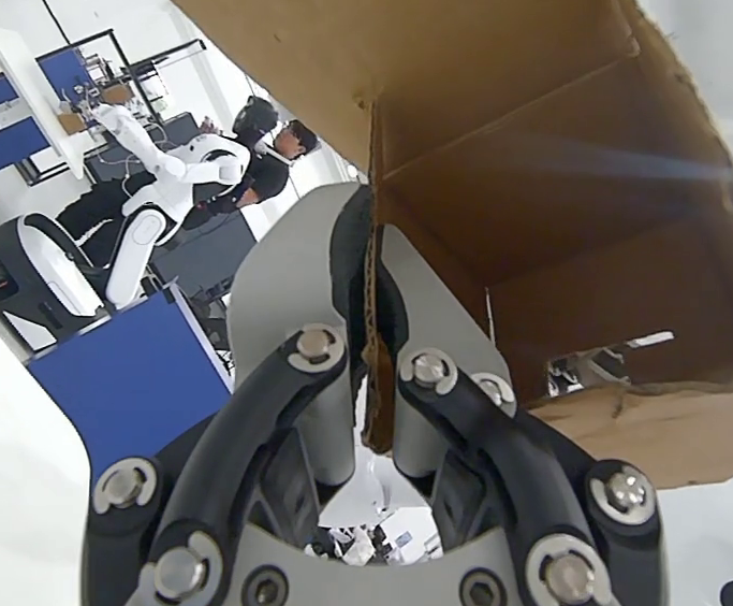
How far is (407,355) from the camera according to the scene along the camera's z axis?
0.09 meters

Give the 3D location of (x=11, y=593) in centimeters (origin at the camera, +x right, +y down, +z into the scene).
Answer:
(-24.4, 20.0, 36.5)

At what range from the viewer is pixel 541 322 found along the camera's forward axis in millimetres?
192

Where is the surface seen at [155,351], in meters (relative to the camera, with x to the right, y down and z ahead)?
(-0.413, 0.095, 1.020)

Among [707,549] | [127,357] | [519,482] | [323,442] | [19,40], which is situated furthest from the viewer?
[19,40]

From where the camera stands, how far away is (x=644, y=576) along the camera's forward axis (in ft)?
0.22

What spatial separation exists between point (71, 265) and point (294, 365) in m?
2.52

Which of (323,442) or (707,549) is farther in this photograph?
(707,549)

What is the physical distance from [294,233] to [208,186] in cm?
246.4

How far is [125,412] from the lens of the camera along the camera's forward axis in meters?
1.01

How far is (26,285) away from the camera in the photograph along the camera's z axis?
2.11 metres

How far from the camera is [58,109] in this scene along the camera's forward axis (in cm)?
215.8

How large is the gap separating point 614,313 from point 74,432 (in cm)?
60.4

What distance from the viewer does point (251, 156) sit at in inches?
100.54

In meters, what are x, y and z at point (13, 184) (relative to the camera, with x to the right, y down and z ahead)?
(-2.193, -0.722, 3.069)

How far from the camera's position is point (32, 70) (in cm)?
202.7

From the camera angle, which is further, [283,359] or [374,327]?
[374,327]

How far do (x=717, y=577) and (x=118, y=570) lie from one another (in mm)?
434

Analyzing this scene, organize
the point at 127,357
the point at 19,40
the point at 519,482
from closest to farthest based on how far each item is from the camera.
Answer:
1. the point at 519,482
2. the point at 127,357
3. the point at 19,40

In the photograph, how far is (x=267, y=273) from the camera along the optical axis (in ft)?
0.35

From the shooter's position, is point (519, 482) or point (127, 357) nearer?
point (519, 482)

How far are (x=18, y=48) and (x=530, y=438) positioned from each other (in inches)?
102.79

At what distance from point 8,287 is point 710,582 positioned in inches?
97.29
